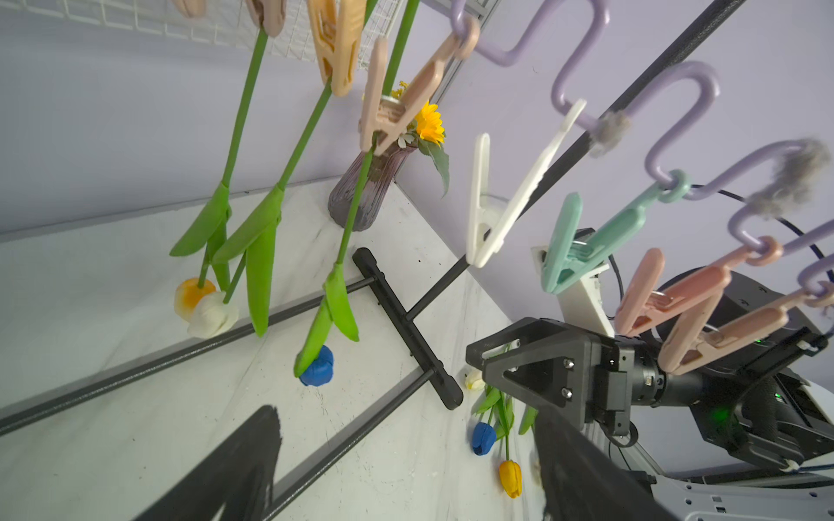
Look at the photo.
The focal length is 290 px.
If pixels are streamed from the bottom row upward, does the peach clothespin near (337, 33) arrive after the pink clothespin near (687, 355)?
Yes.

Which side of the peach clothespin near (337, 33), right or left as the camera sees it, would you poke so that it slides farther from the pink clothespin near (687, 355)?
Right.

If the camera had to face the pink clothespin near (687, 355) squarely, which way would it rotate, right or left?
Right.

